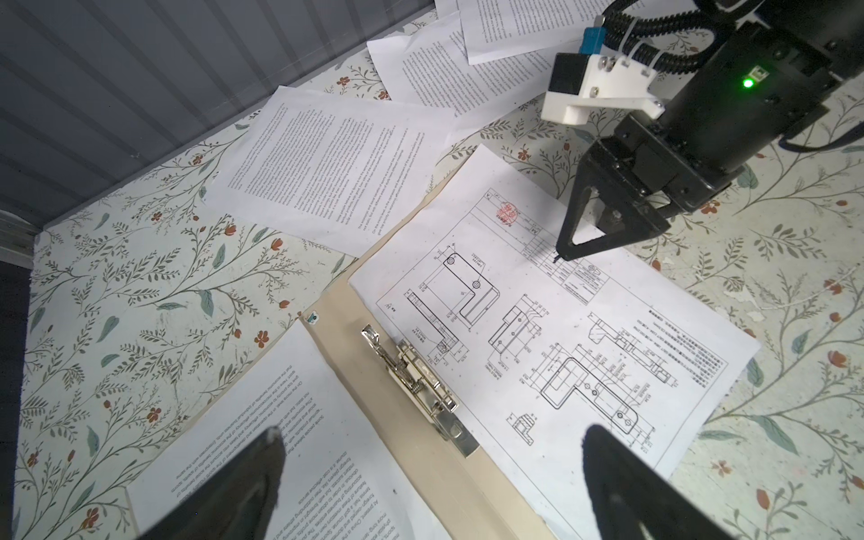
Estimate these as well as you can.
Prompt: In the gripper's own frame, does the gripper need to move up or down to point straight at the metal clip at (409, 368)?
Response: Down

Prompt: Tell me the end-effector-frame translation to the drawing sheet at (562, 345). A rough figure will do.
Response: Right: 12 centimetres, down: 9 centimetres, forward: 15 centimetres

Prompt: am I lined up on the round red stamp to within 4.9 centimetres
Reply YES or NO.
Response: NO

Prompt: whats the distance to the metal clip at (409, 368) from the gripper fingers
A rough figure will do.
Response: 18 centimetres

